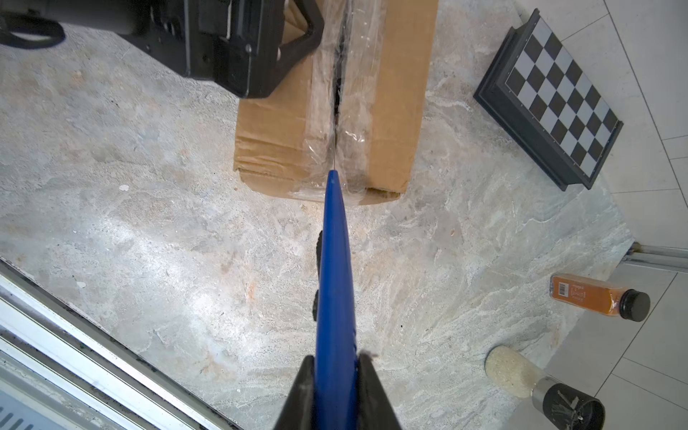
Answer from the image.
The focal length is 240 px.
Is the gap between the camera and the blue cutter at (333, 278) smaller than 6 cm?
Nope.

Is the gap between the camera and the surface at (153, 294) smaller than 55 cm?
Yep.

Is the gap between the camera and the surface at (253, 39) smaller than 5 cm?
Nope.

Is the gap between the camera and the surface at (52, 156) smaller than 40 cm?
Yep.

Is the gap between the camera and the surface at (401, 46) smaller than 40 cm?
Yep.

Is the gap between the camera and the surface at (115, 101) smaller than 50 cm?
Yep.

